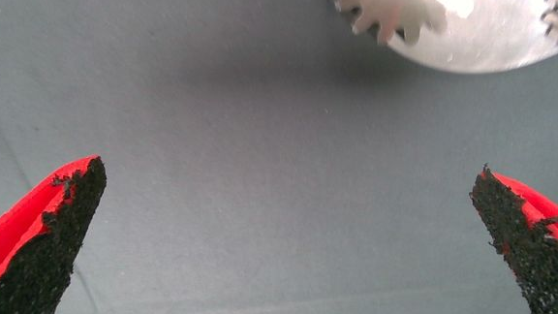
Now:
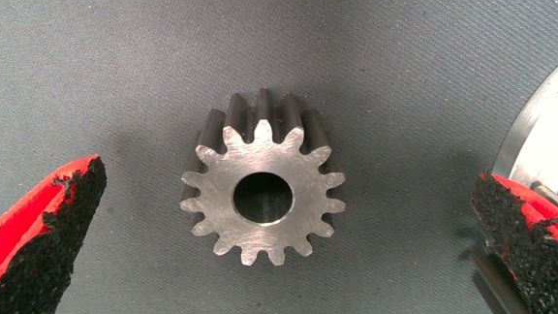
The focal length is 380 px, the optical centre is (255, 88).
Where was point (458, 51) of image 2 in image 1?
out of view
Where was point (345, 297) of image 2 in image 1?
[224, 23]
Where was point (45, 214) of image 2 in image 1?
on the gripper
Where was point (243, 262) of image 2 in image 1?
out of view
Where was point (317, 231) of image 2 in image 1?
out of view
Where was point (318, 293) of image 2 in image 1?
[201, 20]
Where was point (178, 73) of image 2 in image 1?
out of view
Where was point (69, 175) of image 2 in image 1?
on the gripper
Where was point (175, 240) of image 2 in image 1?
out of view
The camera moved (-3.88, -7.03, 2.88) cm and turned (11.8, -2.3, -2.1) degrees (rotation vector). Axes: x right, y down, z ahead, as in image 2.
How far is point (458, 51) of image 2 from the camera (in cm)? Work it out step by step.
In image 1: out of view, so can't triangulate
Depth: about 10.9 cm
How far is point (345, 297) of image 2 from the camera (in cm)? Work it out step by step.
In image 1: (224, 23)
Lens distortion: small
Corrected for the turn = (224, 23) rotated by (-11.8, 2.3, 2.1) degrees = (241, 101)
Parallax in y = 101 - 297 = -196 px
Pixels from centre = 101 - 88 = 13 px
Depth = (focal length * move down - pixels from centre * move ahead) / parallax = (380 * (-7.03) - 13 * 2.88) / (-196) = (-2671.4 - 37.44) / (-196) = -2708.84 / (-196) = 13.8 cm
